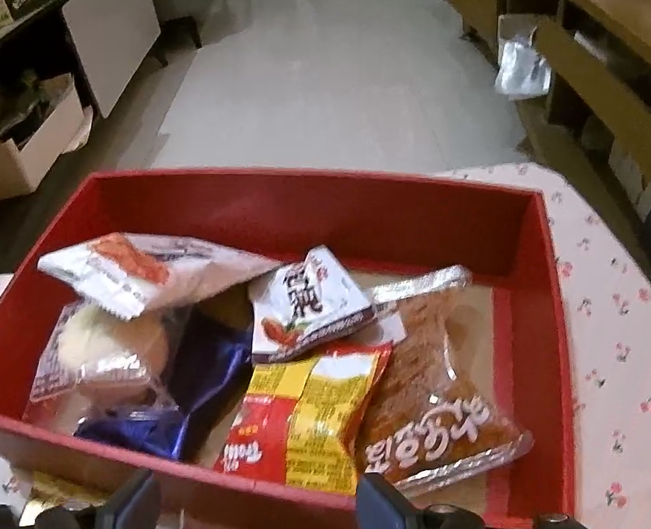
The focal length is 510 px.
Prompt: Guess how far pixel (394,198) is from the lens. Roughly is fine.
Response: Depth: 12 inches.

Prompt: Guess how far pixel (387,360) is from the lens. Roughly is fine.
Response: Depth: 10 inches.

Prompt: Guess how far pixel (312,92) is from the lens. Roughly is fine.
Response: Depth: 47 inches.

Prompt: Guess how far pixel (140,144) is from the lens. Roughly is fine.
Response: Depth: 43 inches.

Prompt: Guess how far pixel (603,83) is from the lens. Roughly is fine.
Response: Depth: 20 inches.

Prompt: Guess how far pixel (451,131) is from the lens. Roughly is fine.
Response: Depth: 40 inches.

